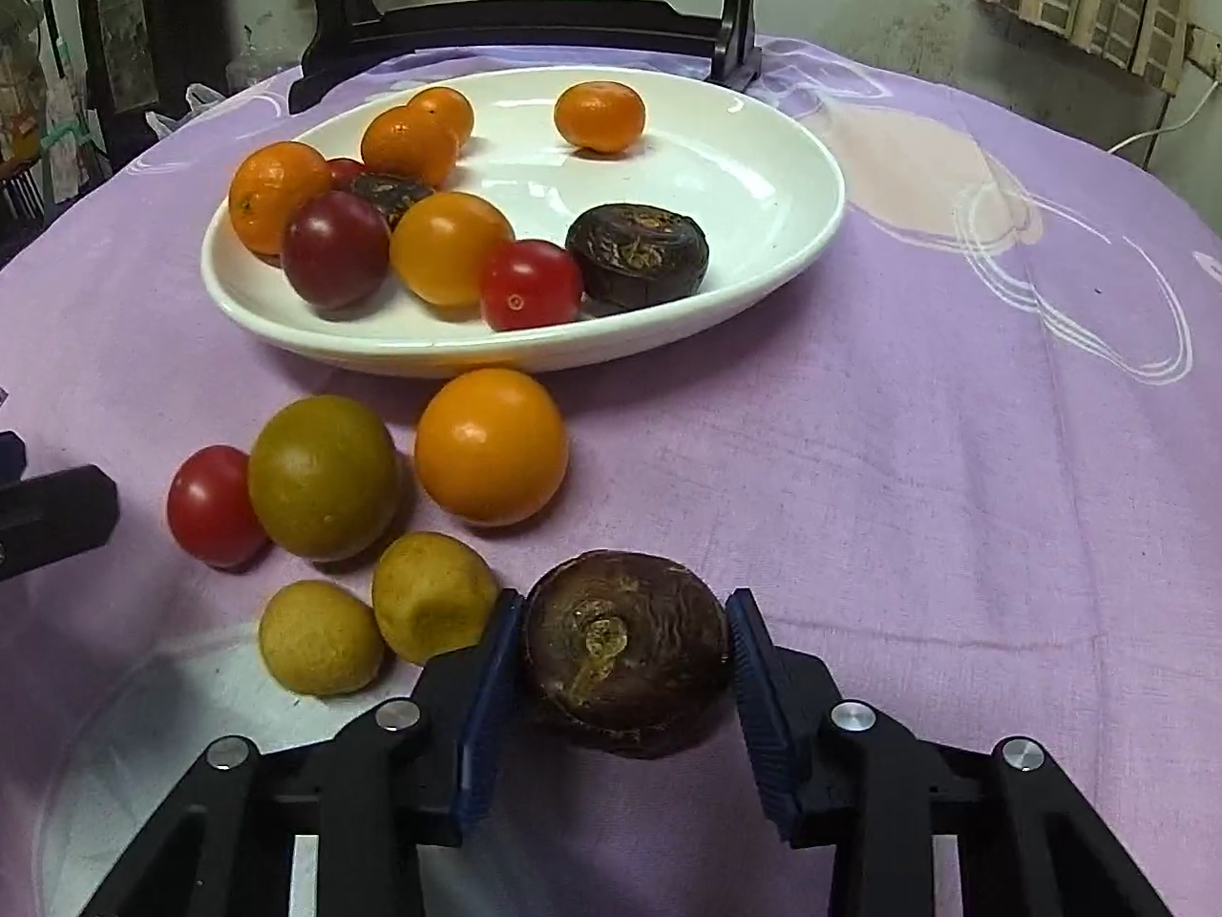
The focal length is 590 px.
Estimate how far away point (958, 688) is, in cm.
11.5
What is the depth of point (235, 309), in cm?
13.8
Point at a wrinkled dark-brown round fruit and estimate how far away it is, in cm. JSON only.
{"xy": [626, 639], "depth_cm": 10.2}
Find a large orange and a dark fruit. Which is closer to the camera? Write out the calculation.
Large orange: at (489, 454), depth ≈ 12.0 cm
Dark fruit: at (335, 251), depth ≈ 15.7 cm
Comparison: 12.0 < 15.7
Closer: large orange
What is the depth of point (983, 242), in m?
0.22
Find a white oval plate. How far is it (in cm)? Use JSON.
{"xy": [717, 156], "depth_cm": 25.2}
